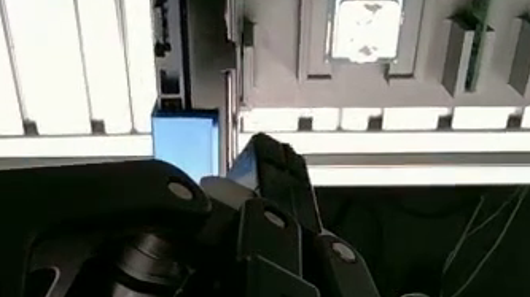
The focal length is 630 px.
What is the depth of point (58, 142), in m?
0.370
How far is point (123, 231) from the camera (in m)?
0.105
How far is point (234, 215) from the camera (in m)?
0.128
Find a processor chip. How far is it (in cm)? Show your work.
Location: (365, 21)
Endpoints: (330, 25), (400, 27)
Size in the image = √((400 − 330)² + (27 − 25)²) = 70 px
Actual size ≈ 3.5 cm
Distance = focal length × actual size / size in the image = 630 × 3.5 / 70 = 31.5 cm
